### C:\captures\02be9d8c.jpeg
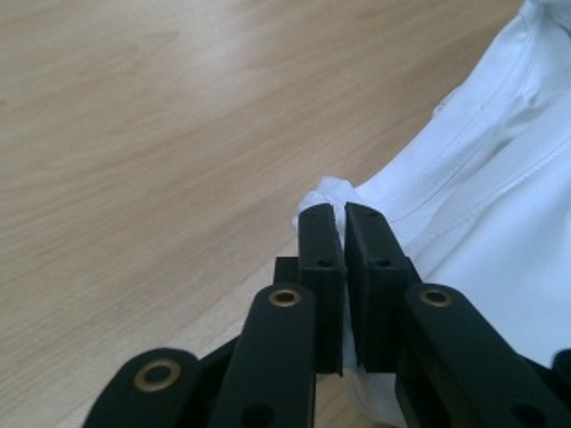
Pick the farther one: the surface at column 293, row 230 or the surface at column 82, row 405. surface at column 293, row 230
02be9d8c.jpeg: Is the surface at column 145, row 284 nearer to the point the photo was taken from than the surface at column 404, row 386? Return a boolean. False
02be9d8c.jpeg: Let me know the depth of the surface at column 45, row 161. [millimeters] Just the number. 182
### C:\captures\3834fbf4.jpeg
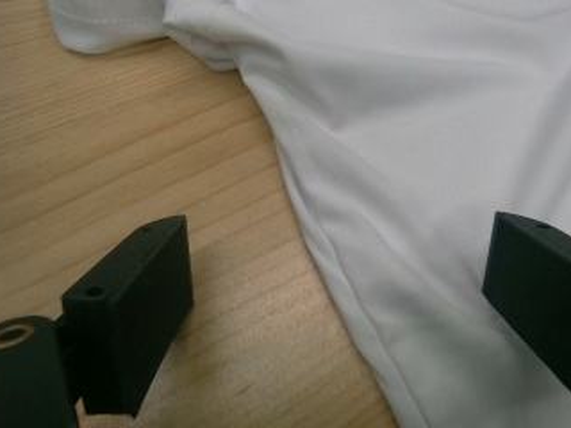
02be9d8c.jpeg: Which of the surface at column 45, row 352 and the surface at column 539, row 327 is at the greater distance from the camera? surface at column 45, row 352
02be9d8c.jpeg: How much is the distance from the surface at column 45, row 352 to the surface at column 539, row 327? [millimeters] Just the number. 168
